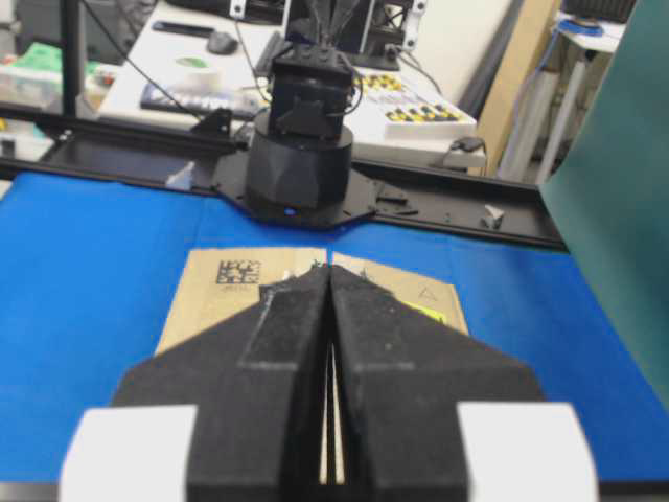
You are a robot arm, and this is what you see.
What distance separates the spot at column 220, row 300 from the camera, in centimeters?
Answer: Around 46.4 cm
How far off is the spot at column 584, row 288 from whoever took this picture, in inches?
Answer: Around 31.9 in
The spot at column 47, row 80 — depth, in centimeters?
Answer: Around 257.8 cm
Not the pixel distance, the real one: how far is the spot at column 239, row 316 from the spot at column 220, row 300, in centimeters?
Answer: Around 34.6 cm
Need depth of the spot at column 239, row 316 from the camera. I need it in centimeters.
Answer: Around 12.3 cm
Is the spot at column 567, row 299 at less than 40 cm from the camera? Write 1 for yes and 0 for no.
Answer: 0
